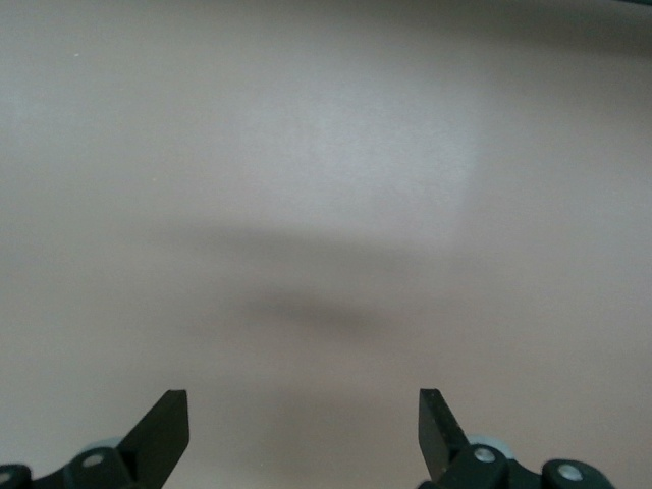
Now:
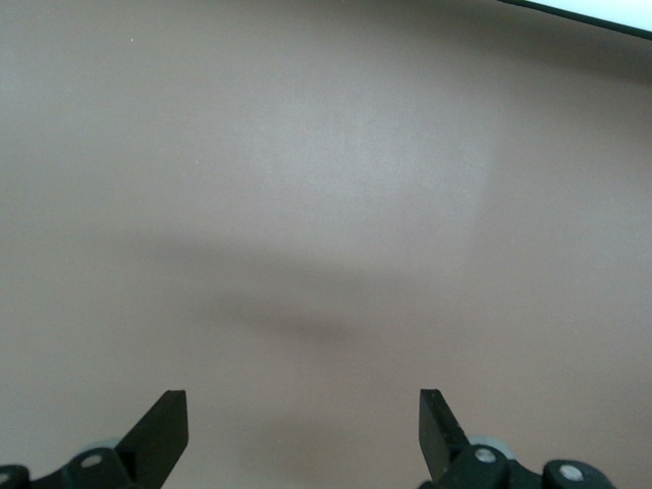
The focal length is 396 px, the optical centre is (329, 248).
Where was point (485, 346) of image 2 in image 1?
[475, 360]
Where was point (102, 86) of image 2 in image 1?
[49, 106]
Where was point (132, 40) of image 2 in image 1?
[76, 55]
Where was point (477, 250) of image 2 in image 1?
[460, 256]
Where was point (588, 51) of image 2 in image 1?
[576, 26]
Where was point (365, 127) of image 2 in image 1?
[328, 131]
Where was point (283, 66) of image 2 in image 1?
[235, 71]
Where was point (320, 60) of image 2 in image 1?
[274, 61]
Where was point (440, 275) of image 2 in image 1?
[421, 286]
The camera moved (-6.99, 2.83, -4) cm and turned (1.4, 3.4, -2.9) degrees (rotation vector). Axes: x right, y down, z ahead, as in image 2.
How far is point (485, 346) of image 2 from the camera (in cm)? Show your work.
Match in image 1: (475, 360)
Lens distortion: small
With the camera's turn undone = (475, 360) rotated by (-1.4, -3.4, 2.9) degrees = (444, 375)
Disparity in x = 444 - 485 = -41 px
Pixels from centre = 444 - 329 = 115 px
Depth = (focal length × move right - pixels from centre × move ahead) / disparity = (396 × (-6.99) - 115 × (-4)) / (-41) = (-2768.04 - (-460)) / (-41) = -2308.04 / (-41) = 56.3 cm
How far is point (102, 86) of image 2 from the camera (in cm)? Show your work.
Match in image 1: (49, 106)
Lens distortion: small
With the camera's turn undone = (49, 106) rotated by (-1.4, -3.4, 2.9) degrees = (23, 96)
Disparity in x = 23 - 102 = -79 px
Pixels from centre = 23 - 329 = -306 px
Depth = (focal length × move right - pixels from centre × move ahead) / disparity = (396 × (-6.99) - (-306) × (-4)) / (-79) = (-2768.04 - 1224) / (-79) = -3992.04 / (-79) = 50.5 cm
